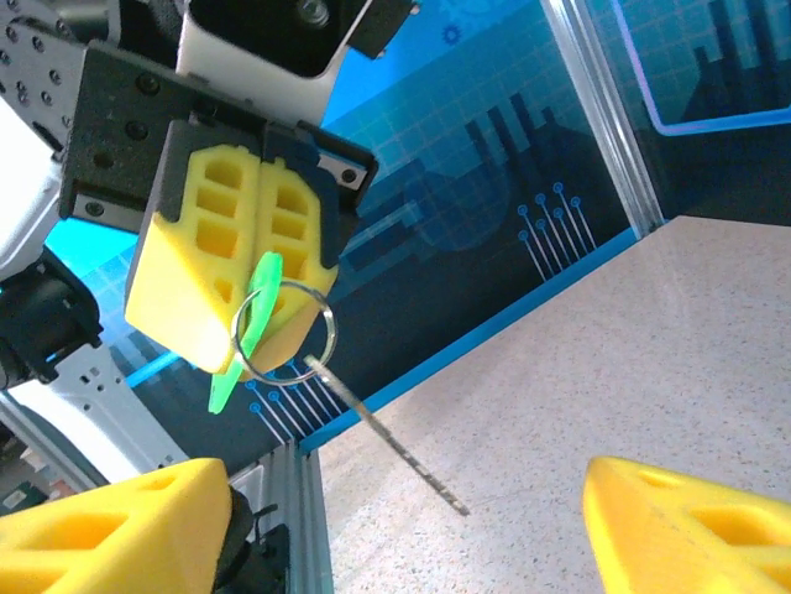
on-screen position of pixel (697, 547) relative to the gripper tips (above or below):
below
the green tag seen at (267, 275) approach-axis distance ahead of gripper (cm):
4
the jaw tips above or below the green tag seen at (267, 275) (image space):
below
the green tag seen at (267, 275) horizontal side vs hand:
left
